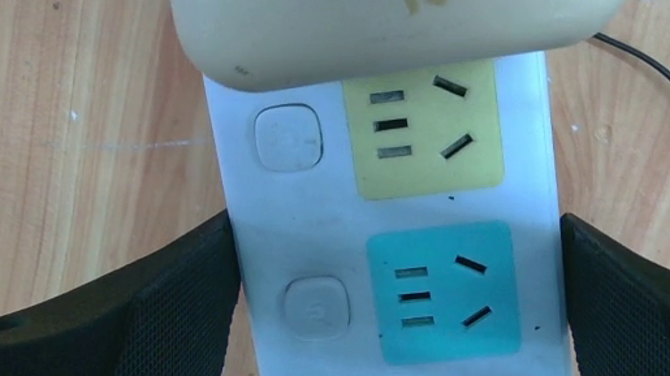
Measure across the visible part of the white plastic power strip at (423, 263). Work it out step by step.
Actual size ≈ 6.7 cm
Edge pixels: (245, 280), (560, 251)
Size in pixels = √((560 − 245)² + (280 − 251)²) = 316 px
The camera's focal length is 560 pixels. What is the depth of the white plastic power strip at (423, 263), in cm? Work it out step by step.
Distance from the camera = focal length × actual size / size in pixels = 560 × 6.7 / 316 = 11.9 cm
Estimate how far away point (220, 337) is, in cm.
12.1
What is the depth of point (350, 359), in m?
0.120
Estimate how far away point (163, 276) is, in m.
0.096
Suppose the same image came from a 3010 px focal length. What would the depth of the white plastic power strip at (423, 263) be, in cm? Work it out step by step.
Distance from the camera = focal length × actual size / size in pixels = 3010 × 6.7 / 316 = 63.8 cm
